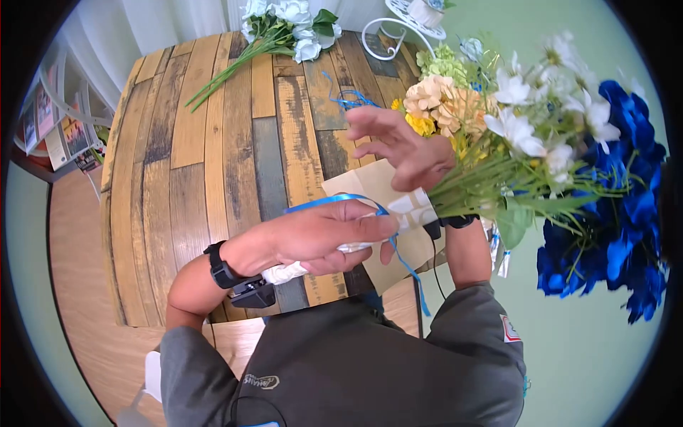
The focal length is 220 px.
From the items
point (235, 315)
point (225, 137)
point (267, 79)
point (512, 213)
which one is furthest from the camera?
point (267, 79)

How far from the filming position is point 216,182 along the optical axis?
1.263ft

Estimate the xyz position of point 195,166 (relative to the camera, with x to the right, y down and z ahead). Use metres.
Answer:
(-0.310, -0.097, 0.377)

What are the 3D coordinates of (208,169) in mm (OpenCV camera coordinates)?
(-278, -88, 385)

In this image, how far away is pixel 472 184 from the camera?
14.9 centimetres

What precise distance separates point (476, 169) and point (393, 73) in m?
0.608

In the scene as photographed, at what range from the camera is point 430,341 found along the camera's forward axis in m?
0.256

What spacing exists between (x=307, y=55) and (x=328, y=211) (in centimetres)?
50.8

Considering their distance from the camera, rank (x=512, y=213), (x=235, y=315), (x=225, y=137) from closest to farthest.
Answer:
(x=512, y=213) < (x=235, y=315) < (x=225, y=137)

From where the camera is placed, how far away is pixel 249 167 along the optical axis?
1.341 ft

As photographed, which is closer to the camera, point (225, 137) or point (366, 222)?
point (366, 222)

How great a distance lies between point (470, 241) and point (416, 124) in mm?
299

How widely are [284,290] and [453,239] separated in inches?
12.23

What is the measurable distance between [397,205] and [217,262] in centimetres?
21.4

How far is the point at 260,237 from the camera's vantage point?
210mm

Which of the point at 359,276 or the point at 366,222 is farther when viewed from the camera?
the point at 359,276

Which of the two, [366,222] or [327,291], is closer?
[366,222]

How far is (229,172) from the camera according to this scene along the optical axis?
0.396 m

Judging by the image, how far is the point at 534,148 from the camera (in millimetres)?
103

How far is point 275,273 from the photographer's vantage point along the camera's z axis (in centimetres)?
25.6

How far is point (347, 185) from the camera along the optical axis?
0.448 metres

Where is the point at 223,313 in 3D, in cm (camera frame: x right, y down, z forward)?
(-23.1, 19.4, 34.1)

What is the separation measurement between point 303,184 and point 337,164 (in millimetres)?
89
